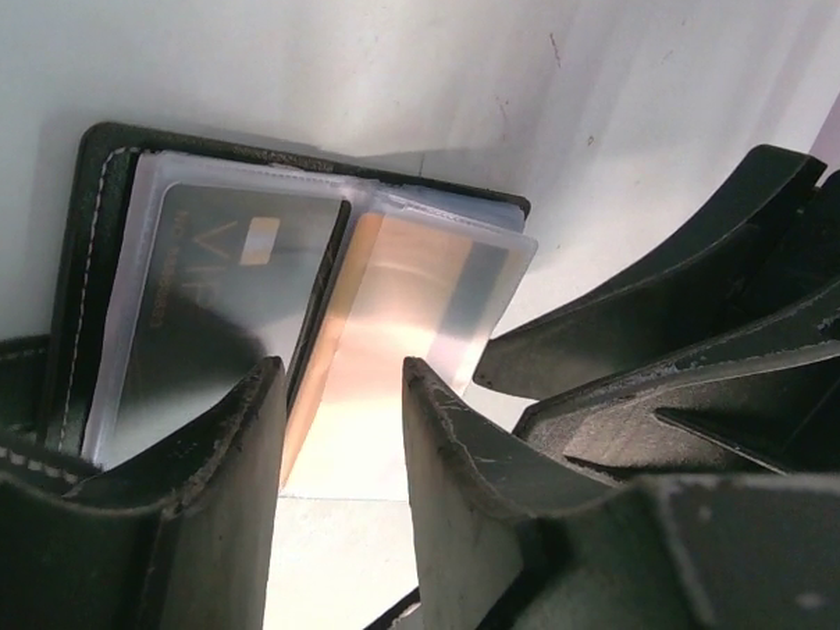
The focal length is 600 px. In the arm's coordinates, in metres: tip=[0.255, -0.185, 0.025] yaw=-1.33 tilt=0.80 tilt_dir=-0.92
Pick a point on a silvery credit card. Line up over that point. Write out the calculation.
Silvery credit card: pixel (244, 241)
Where the gripper would land: (306, 345)
Gap right in the picture ≈ -0.015 m
Gap up in the picture ≈ 0.038 m
Picture right, in the arm's axes = (cos(yaw), sin(yaw)) = (cos(-1.33), sin(-1.33)) = (0.238, -0.971)
Picture up, in the arm's axes = (-sin(yaw), cos(yaw)) = (0.971, 0.238)
Move = gap right × picture right + gap up × picture up = -0.015 × (0.238, -0.971) + 0.038 × (0.971, 0.238) = (0.033, 0.024) m
New position = tip + move = (0.255, -0.185) + (0.033, 0.024) = (0.288, -0.161) m
Length of the move = √(0.033² + 0.024²) = 0.041 m
Lined up already (within 0.02 m)? 0.041 ≥ 0.02, so no
